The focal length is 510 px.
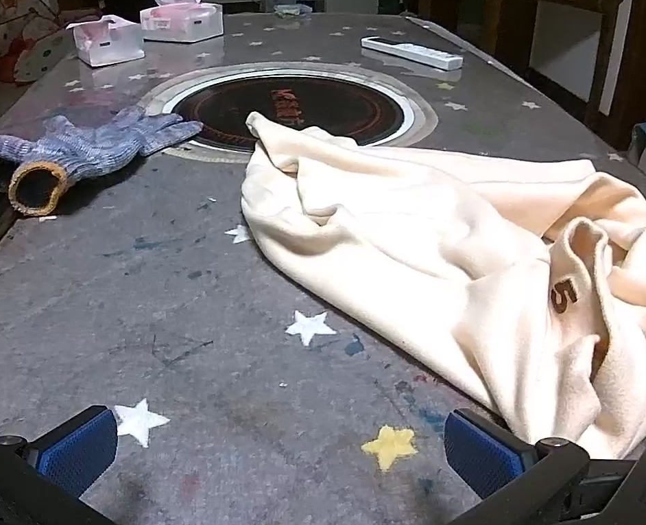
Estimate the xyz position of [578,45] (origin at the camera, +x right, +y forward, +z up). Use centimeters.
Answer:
(141.9, 236.9, 119.4)

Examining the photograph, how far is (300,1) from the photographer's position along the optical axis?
4348 mm

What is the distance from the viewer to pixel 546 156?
442 millimetres

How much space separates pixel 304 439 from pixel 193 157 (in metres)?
0.277

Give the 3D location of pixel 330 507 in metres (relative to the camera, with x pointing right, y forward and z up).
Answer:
(0.004, 0.172, -0.090)

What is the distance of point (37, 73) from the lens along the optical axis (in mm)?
2817

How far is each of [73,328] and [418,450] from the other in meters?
0.179

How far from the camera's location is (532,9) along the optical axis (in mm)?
2702

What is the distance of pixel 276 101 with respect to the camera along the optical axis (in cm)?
52.7

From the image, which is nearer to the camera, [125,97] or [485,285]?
[485,285]

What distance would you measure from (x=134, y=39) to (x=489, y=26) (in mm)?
1780

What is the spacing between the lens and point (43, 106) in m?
0.527

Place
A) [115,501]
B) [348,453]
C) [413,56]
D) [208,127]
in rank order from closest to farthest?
[115,501]
[348,453]
[208,127]
[413,56]

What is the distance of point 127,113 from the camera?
18.45 inches

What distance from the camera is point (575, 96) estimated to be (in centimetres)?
250.3

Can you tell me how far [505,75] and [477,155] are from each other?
0.358 meters

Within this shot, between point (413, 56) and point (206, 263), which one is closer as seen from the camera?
point (206, 263)

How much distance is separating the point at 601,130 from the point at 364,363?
8.601 ft

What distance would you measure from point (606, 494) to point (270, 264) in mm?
227

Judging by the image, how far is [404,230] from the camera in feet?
0.893

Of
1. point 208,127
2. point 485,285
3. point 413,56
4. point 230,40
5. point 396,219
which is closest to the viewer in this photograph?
point 485,285

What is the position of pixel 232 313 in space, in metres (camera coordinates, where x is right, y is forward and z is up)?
(-0.045, 0.253, -0.026)

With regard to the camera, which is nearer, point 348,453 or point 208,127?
point 348,453
